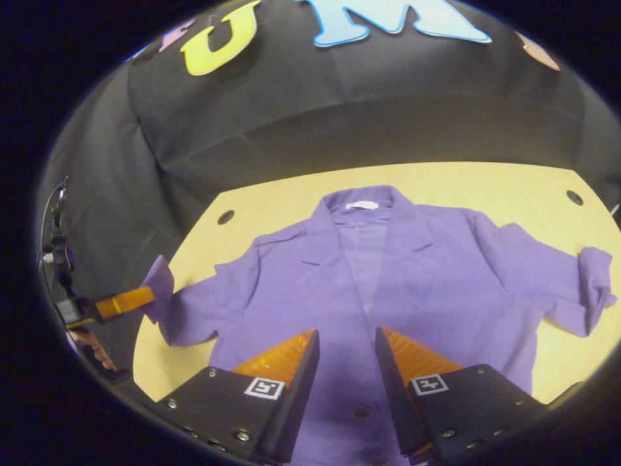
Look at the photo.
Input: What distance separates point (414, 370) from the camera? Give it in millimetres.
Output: 70mm.
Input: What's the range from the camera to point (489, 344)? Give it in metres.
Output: 0.123m.
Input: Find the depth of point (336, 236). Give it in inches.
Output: 12.8in.
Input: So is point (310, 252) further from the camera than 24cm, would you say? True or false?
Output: True.
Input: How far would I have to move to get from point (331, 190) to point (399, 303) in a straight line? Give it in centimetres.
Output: 31.8cm.
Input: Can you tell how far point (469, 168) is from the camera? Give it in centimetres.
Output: 34.9cm.
